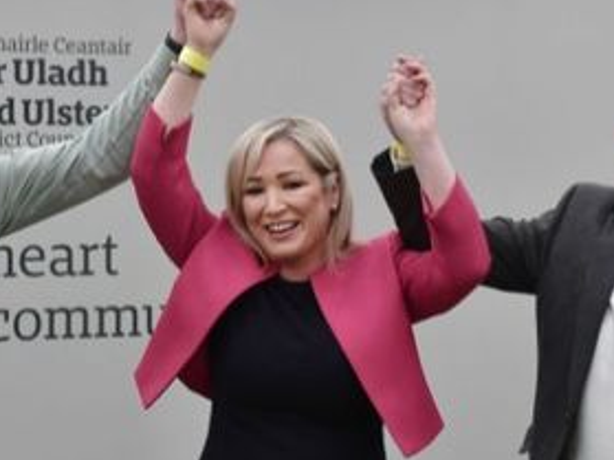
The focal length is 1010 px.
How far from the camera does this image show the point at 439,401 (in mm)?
3024

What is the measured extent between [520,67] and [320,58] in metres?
0.59

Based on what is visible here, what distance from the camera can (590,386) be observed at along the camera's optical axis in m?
1.62

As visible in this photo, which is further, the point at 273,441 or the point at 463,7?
the point at 463,7

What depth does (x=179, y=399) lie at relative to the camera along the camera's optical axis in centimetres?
302

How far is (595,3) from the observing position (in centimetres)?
289

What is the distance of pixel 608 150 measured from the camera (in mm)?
2947

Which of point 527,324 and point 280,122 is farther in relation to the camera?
point 527,324

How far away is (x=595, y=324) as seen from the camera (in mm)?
1611

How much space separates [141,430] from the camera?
118 inches

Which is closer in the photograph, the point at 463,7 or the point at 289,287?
the point at 289,287

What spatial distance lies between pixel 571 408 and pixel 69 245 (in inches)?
68.1

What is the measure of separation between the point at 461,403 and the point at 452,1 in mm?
1181

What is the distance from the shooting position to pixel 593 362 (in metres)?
1.62

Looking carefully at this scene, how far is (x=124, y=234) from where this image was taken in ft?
9.71

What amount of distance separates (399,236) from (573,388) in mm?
380

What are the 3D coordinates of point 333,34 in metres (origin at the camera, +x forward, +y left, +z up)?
(2.98, -0.08, 0.58)

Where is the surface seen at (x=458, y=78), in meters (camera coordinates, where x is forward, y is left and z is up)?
(2.97, -0.45, 0.45)

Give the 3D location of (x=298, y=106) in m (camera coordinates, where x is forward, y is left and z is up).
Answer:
(3.01, 0.03, 0.37)

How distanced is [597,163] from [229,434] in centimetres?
168

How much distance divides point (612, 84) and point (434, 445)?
1.17 meters
